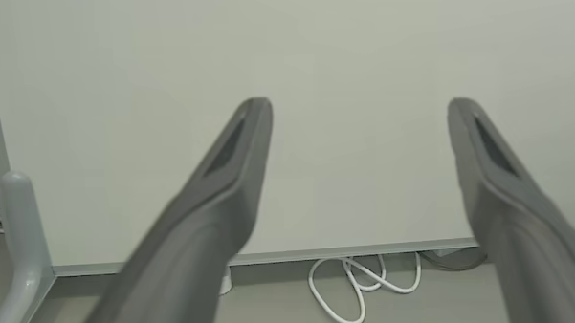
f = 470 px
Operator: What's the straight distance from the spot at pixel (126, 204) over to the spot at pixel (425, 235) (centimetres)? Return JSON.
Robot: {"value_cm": 47.8}
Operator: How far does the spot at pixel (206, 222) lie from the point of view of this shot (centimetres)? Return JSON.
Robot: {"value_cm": 8.1}
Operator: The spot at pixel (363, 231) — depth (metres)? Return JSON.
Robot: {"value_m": 0.803}
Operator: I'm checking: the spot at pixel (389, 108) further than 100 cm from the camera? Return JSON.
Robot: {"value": false}
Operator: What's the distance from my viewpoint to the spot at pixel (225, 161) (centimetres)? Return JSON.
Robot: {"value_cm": 9.3}
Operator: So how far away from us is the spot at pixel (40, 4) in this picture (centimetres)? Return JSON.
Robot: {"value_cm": 61.8}
